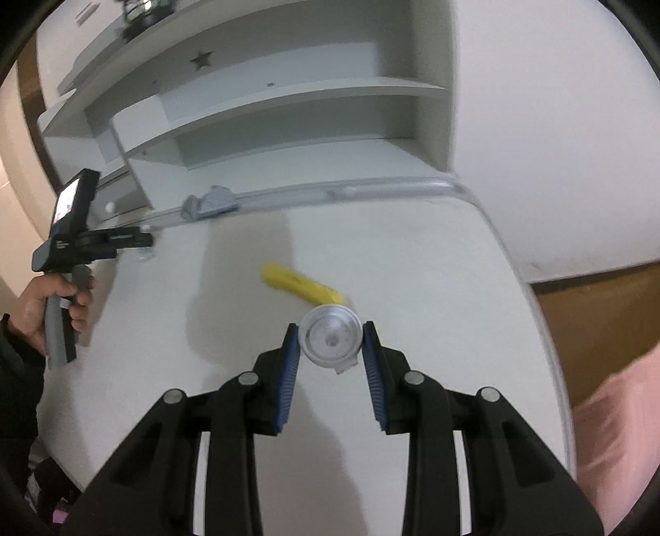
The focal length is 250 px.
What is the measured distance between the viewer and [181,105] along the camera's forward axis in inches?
13.20

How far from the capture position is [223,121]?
1.227 feet

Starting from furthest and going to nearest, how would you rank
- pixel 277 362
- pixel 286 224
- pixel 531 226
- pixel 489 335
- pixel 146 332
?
pixel 531 226, pixel 286 224, pixel 146 332, pixel 489 335, pixel 277 362

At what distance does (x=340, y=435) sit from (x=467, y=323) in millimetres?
122

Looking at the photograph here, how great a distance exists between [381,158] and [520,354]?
334mm

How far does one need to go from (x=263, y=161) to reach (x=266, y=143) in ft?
0.125

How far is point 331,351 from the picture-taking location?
109mm

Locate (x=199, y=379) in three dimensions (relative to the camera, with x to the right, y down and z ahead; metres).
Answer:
(-0.104, 0.085, 0.163)

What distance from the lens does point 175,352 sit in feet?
0.593

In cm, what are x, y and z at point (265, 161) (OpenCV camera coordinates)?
(-12.0, -19.8, 41.4)

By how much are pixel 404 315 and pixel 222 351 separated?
14.4cm

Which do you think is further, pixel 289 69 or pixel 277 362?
pixel 289 69

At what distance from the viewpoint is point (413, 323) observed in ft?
0.583

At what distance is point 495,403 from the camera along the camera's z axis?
57mm

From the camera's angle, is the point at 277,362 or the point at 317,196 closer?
the point at 277,362

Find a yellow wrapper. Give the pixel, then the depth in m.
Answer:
(303, 284), 0.203 m

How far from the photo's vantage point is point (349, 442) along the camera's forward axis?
12.7cm

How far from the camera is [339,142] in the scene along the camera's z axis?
42.0 cm
